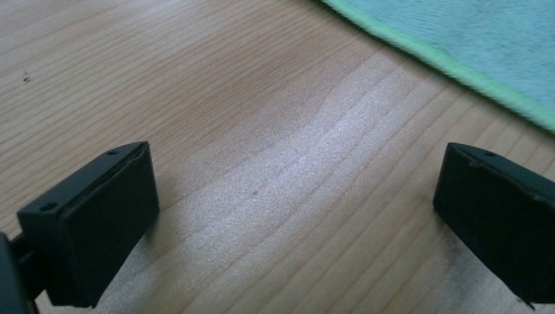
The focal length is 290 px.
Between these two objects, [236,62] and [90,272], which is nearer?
[90,272]

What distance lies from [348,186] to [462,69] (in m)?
0.074

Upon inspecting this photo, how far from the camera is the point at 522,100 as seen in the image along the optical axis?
0.372ft

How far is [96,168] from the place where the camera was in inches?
2.62

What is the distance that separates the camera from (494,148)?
105 mm

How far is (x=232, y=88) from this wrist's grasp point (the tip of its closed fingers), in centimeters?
3.3

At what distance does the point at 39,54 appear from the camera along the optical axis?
12.0 cm

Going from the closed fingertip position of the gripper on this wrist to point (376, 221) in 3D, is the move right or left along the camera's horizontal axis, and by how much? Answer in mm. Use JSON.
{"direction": "right", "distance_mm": 28}

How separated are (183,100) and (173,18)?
0.148 feet

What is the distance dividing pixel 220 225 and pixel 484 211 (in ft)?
0.245

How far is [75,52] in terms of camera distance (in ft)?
0.396

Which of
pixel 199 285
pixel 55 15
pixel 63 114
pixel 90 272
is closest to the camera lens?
pixel 90 272

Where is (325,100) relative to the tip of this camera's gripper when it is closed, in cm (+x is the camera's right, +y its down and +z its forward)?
(1.4, -1.8, 0.5)

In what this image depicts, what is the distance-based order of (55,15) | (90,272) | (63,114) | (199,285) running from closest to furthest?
1. (90,272)
2. (199,285)
3. (63,114)
4. (55,15)

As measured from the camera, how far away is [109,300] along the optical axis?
85 mm

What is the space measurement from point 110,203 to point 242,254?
0.043 metres

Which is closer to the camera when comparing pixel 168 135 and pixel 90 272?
pixel 90 272

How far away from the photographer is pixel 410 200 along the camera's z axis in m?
0.098

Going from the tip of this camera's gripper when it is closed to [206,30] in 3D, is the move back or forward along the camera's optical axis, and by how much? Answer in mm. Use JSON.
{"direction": "forward", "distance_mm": 19}

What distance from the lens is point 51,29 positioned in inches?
4.94

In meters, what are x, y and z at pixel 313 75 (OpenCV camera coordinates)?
(0.015, -0.034, 0.118)

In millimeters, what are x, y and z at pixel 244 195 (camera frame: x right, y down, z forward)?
(-12, 13, 98)

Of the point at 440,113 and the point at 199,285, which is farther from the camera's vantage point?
the point at 440,113

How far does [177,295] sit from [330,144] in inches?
2.80

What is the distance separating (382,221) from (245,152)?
53 mm

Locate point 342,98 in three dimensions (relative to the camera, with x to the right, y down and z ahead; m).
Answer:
(0.026, -0.023, 0.113)

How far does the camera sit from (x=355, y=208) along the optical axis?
96mm
